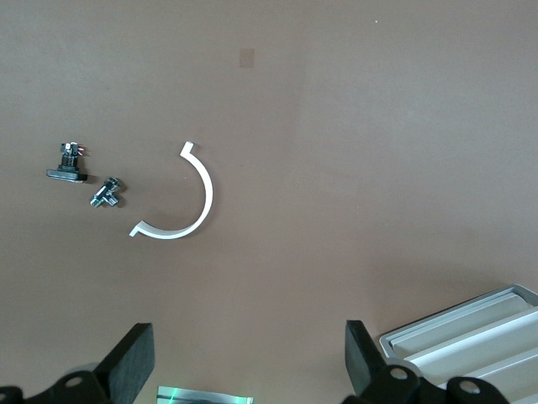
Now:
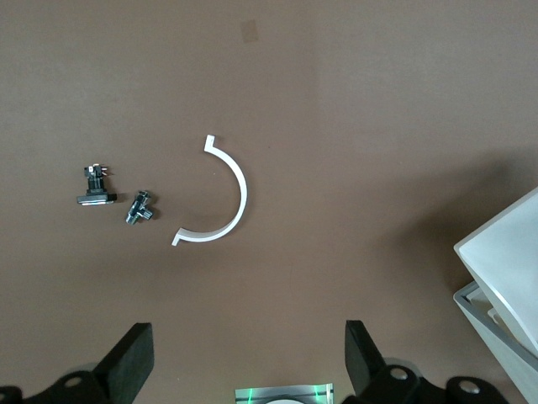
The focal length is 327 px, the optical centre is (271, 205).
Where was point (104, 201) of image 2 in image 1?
[73, 179]
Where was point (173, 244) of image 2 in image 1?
[131, 235]
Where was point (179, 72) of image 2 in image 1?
[173, 78]
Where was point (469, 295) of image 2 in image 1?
[394, 340]
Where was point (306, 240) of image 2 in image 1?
[257, 258]
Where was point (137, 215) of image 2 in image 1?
[102, 199]
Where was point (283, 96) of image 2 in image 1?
[264, 123]
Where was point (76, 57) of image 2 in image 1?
[79, 40]
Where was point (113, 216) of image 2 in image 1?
[78, 195]
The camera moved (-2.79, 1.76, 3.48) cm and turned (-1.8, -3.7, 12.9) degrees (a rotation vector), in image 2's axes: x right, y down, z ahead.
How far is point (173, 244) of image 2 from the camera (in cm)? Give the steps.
Match in image 1: (131, 235)
Lens distortion: small
Without the rotation = (131, 235) rotated by (1.8, 3.7, -12.9) degrees = (164, 251)
Parallax in x = 164 - 173 = -9 px, too small to triangulate
Depth ~ 56.3 cm
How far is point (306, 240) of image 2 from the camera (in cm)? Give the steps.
Match in image 1: (257, 258)
Lens distortion: small
Without the rotation = (257, 258) rotated by (1.8, 3.7, -12.9) degrees = (289, 247)
Parallax in x = 289 - 306 = -17 px
Pixels from centre = 289 - 271 = 18 px
Depth = (focal length * move right - pixels from centre * move ahead) / parallax = (327 * (-2.79) - 18 * 3.48) / (-17) = (-912.33 - 62.64) / (-17) = -974.97 / (-17) = 57.4 cm
